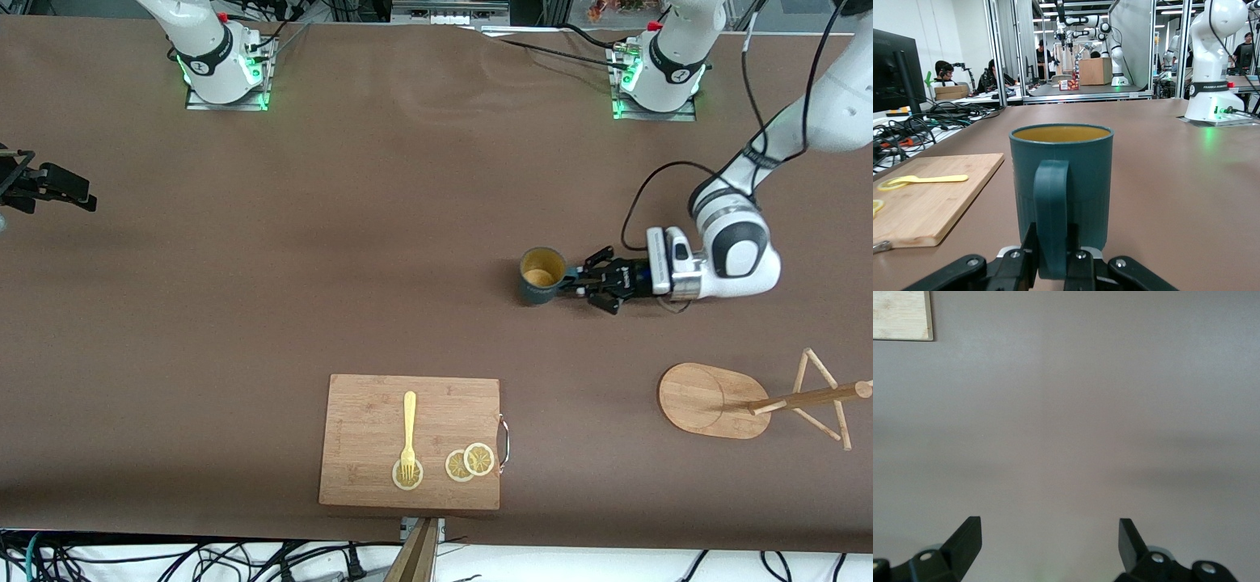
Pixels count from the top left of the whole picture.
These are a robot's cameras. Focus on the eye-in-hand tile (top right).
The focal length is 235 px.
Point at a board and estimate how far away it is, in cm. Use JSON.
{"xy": [927, 203], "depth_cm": 39.1}
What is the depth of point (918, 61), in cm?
118.1
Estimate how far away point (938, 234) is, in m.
0.318
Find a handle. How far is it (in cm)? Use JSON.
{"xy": [1053, 212], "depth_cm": 12.6}
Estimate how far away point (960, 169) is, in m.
0.534
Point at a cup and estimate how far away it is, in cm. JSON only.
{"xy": [1061, 182], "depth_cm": 12.4}
